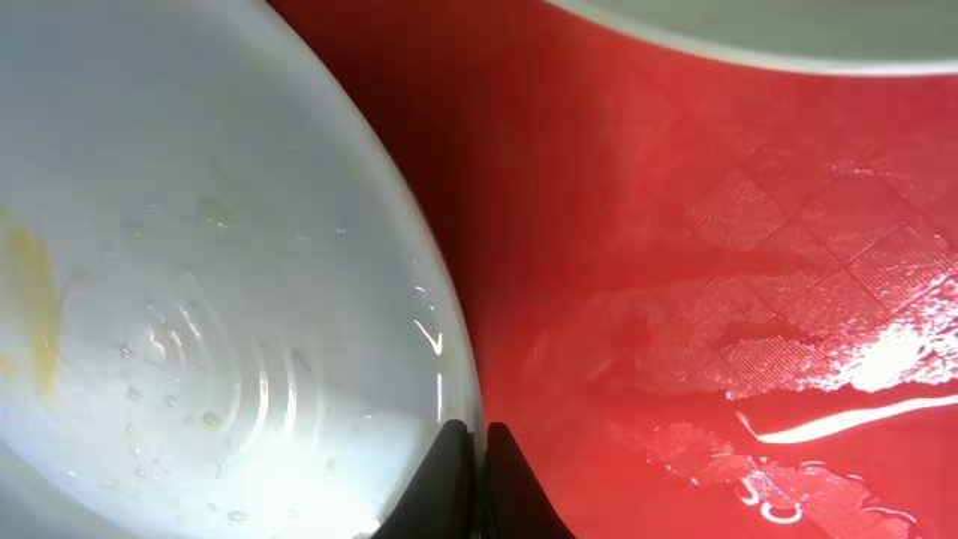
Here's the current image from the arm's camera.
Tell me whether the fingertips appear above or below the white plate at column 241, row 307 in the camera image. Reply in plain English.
In the camera image, the fingertips are below the white plate at column 241, row 307.

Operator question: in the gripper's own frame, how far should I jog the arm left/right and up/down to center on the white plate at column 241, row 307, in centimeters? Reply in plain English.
The gripper should go 5 cm left and 2 cm up.

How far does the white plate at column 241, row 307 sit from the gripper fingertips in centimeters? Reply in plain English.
It's 6 cm.

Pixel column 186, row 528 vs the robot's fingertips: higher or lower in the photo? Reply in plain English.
In the photo, pixel column 186, row 528 appears lower than the robot's fingertips.

